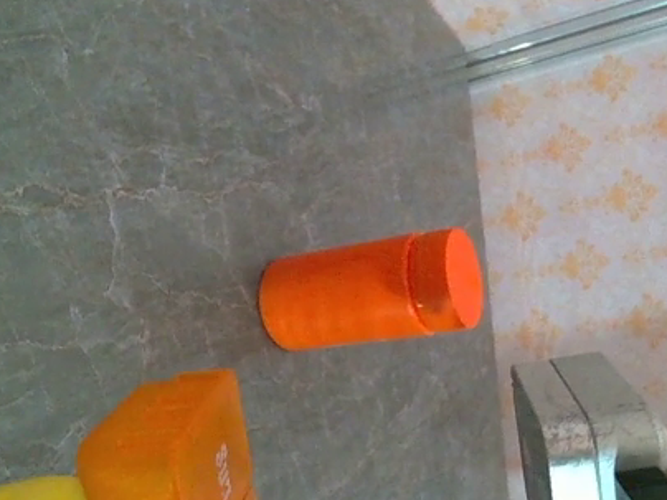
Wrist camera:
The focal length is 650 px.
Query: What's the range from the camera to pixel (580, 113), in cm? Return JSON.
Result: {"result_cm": 74.1}
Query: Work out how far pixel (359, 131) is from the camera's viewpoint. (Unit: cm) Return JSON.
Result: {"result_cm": 48.9}
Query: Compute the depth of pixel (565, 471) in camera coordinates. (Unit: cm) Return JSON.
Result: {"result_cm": 11.6}
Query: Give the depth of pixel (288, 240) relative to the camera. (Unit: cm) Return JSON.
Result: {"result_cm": 38.6}
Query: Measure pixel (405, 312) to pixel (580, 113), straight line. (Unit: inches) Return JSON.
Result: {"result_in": 21.1}
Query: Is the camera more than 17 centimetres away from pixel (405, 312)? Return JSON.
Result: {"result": true}
